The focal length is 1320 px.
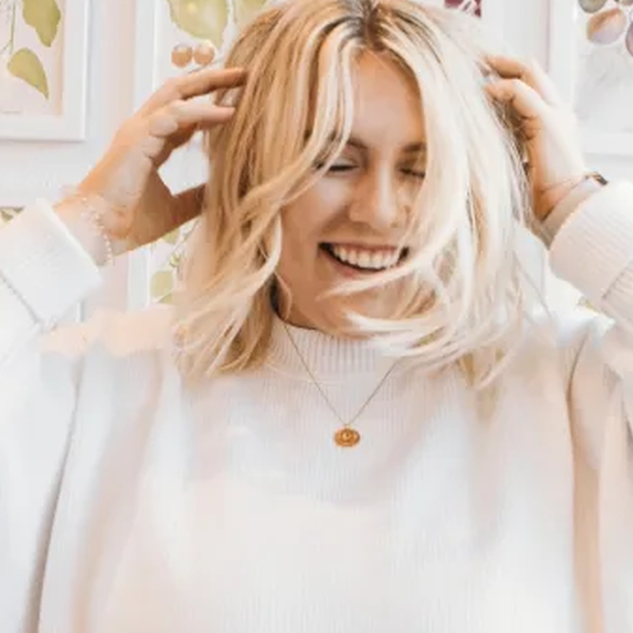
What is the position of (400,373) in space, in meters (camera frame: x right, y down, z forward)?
(0.07, 0.05, 1.11)

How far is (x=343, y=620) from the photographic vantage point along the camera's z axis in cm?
99

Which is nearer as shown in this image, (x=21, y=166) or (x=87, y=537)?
(x=87, y=537)

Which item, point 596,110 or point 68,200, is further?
point 596,110

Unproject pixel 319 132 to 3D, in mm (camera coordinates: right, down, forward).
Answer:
(2, -144, 1039)

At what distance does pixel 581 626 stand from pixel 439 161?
38 centimetres

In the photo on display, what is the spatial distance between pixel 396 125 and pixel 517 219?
15 centimetres

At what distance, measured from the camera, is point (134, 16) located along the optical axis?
1738 millimetres

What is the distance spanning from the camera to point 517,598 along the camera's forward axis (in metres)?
1.01

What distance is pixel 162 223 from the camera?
3.87 ft

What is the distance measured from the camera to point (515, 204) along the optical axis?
43.8 inches

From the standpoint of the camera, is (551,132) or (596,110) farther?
(596,110)

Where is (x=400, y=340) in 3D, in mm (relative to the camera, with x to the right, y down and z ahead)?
(66, 19, 1038)

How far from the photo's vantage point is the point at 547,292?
1.68 meters

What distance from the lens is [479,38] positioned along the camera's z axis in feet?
3.80

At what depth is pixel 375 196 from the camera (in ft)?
3.45

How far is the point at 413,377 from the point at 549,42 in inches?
29.9

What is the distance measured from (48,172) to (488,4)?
2.01 ft

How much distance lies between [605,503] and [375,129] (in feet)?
1.14

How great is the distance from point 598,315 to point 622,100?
0.60 m

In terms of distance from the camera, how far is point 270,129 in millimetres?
1079
